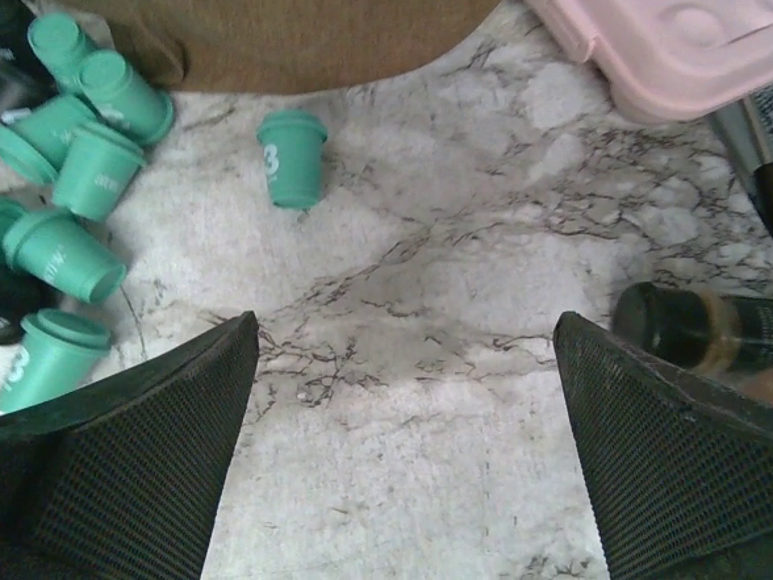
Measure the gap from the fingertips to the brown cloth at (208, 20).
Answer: It's 17.8 cm.
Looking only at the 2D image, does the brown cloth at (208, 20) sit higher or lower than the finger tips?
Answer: The brown cloth at (208, 20) is higher in the 2D image.
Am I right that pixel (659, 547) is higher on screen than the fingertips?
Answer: No.
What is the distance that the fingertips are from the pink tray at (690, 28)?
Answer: Close to 21.2 cm.
